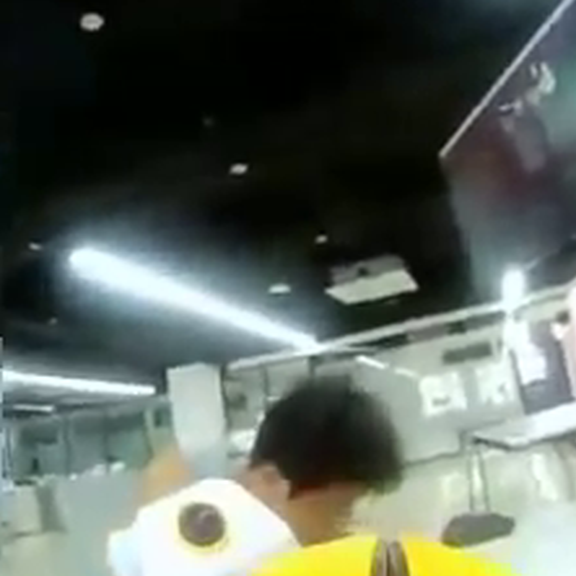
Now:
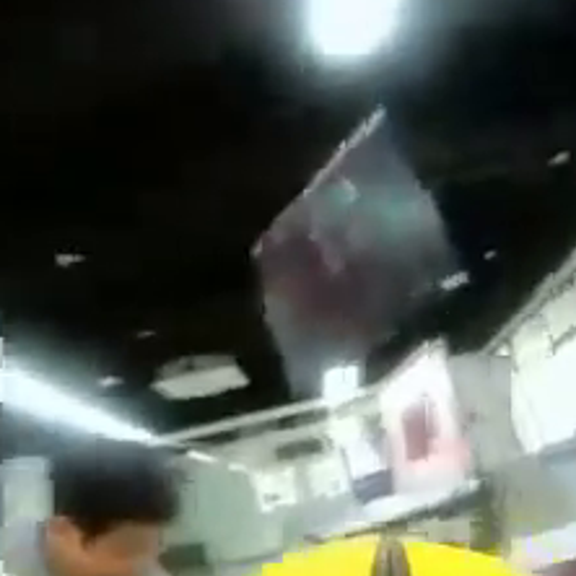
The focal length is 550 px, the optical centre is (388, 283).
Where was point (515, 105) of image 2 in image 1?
out of view
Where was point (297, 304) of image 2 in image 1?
[486, 204]
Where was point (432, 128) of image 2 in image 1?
out of view
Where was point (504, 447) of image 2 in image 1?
out of view
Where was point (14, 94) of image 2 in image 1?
[171, 11]
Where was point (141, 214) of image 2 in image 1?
[316, 117]
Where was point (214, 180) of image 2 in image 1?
[389, 79]
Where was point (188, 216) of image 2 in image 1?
[364, 117]
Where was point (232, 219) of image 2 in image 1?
[410, 118]
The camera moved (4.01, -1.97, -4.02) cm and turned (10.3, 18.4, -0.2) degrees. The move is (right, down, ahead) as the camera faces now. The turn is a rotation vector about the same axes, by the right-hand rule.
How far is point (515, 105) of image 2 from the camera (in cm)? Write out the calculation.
Same point in image 1: out of view, so can't triangulate
Depth by eye: about 281.3 cm
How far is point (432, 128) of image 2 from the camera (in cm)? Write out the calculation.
Same point in image 1: out of view, so can't triangulate
Depth by eye: about 280.0 cm
